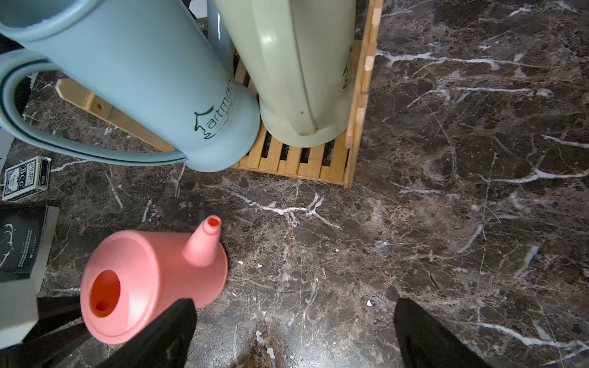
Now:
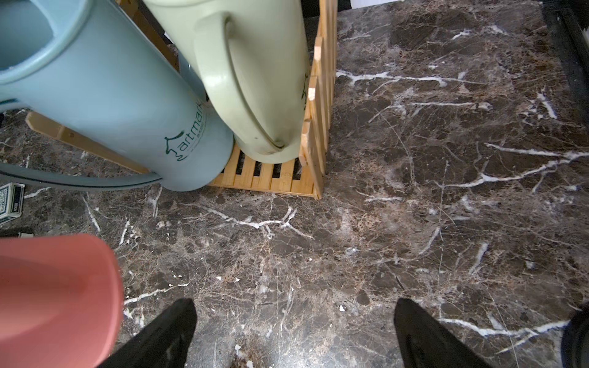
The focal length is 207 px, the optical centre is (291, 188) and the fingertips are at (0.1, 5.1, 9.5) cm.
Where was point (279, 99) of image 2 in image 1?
[322, 74]
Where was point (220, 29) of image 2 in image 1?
out of view
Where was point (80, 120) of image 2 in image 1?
[111, 87]
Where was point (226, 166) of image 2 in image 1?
[251, 148]
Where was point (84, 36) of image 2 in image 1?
out of view
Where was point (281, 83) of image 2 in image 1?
[326, 55]
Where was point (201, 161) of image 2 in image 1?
[228, 141]
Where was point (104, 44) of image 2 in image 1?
[137, 3]
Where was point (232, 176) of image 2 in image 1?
[257, 159]
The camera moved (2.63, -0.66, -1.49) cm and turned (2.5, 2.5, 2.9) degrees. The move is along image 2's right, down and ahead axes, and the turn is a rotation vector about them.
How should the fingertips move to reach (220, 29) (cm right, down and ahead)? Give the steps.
Same point in image 1: out of view, so can't triangulate
Depth: about 11.9 cm
Right of the camera: about -4.1 cm
Down from the camera: about -8.6 cm
Offset = (right, down, depth) - fingertips = (-4.1, -8.6, 11.9) - (0.1, 5.1, 9.5) = (-4.2, -13.7, 2.4) cm
Between the fingers? no
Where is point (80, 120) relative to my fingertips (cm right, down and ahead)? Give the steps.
Same point in image 1: (111, 87)
Lens distortion: small, but non-square pixels can throw off triangulation
Depth: about 18.1 cm
Right of the camera: about -18.6 cm
Down from the camera: about -5.6 cm
Offset = (right, down, depth) - fingertips = (-18.6, -5.6, 18.1) - (0.1, 5.1, 9.5) = (-18.7, -10.7, 8.6) cm
Between the fingers? no
